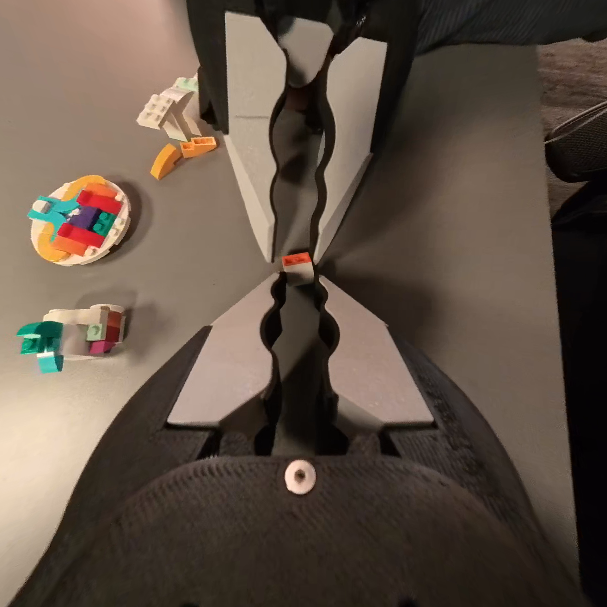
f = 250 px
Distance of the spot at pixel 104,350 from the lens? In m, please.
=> around 0.138m
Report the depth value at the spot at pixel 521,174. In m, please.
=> around 0.167m
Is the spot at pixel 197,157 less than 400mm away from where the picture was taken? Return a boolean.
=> true
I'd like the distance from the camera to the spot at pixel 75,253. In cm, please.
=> around 15.7cm
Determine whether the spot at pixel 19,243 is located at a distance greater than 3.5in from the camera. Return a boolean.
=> true
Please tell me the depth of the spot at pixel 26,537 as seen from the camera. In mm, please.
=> around 126mm
